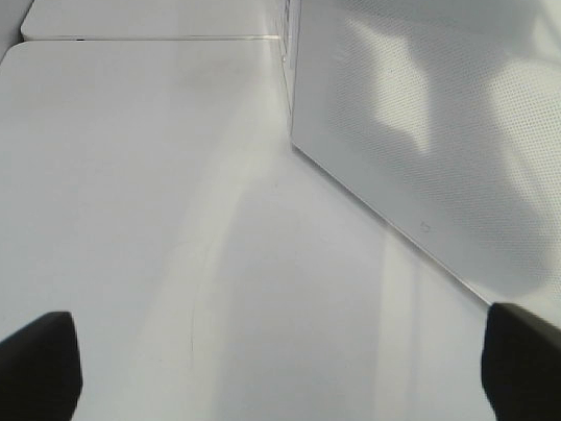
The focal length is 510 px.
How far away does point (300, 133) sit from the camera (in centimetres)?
52.0

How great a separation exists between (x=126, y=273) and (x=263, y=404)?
16.0cm

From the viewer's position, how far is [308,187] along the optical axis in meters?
0.509

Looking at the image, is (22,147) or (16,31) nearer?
(22,147)

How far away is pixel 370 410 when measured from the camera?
0.365 metres

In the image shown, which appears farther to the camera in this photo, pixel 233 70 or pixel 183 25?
pixel 183 25

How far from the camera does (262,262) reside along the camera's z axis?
0.447 m

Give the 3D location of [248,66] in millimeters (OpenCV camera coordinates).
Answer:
(-40, -182, 647)

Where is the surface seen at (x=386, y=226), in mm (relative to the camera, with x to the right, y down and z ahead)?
(98, 15, 479)

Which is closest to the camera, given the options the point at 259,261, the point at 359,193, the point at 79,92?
the point at 259,261

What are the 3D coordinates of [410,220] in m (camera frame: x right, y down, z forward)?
(0.114, 0.009, 0.452)

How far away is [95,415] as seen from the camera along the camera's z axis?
0.356m

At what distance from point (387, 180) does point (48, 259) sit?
0.298 meters

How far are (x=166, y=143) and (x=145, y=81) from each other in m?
0.118

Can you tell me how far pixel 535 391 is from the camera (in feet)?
0.331

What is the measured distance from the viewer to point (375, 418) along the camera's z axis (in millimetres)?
361

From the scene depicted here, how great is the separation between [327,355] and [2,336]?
24.6 cm

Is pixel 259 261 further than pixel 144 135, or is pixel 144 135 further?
pixel 144 135

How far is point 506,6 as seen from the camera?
293mm

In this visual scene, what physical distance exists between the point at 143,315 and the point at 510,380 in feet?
1.116

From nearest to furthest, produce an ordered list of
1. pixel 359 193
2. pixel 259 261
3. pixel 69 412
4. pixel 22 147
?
pixel 69 412 < pixel 259 261 < pixel 359 193 < pixel 22 147

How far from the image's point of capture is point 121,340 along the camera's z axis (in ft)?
1.292

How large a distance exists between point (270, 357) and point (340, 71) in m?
0.237
